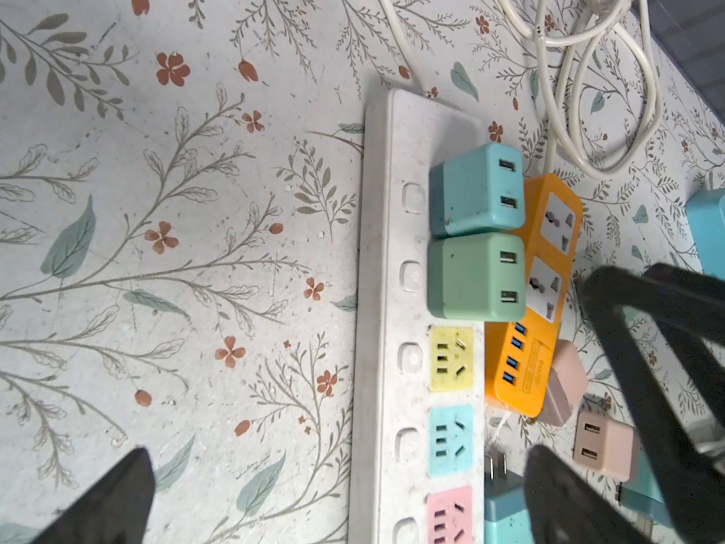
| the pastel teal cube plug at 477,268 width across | 0.049 meters |
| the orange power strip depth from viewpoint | 0.265 meters |
